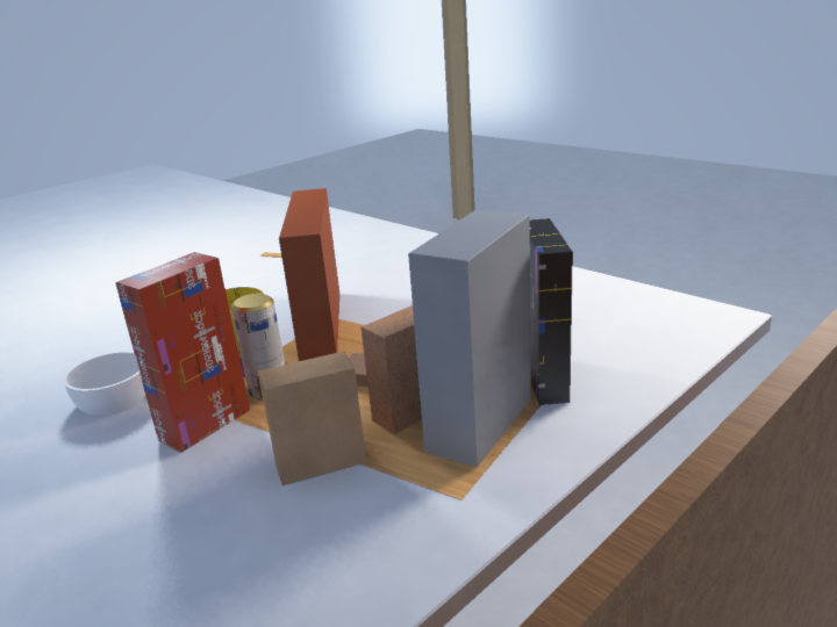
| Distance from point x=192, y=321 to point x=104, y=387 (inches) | 7.5 in |
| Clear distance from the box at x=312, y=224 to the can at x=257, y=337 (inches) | 2.2 in |
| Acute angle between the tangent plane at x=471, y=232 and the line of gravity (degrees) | 90 degrees |
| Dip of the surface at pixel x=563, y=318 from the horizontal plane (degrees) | 90 degrees |
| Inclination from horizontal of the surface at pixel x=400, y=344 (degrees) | 90 degrees |
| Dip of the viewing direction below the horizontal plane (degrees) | 25 degrees |
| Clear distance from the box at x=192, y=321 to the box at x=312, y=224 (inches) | 5.0 in |
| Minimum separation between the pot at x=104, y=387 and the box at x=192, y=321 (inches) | 3.6 in |
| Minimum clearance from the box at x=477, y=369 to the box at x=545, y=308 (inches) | 0.3 in |
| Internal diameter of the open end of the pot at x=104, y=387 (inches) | 3.9 in |
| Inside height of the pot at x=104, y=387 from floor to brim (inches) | 1.7 in |
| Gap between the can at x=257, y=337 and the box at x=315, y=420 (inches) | 5.5 in |
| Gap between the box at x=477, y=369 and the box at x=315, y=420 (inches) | 2.6 in |
